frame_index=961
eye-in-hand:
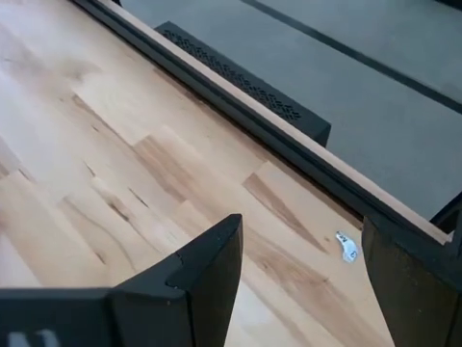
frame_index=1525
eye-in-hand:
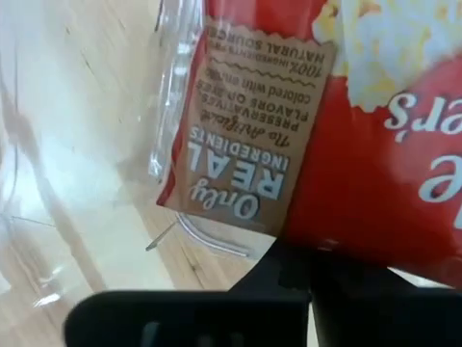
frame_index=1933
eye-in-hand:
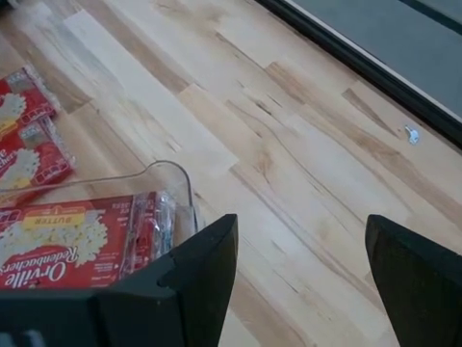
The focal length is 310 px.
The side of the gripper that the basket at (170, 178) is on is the left.
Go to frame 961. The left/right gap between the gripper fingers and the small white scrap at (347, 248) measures 0.053 m to the right.
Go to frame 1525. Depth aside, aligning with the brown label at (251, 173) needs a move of 0.017 m to the left and 0.028 m up.
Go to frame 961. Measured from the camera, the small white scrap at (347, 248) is 0.280 m away.
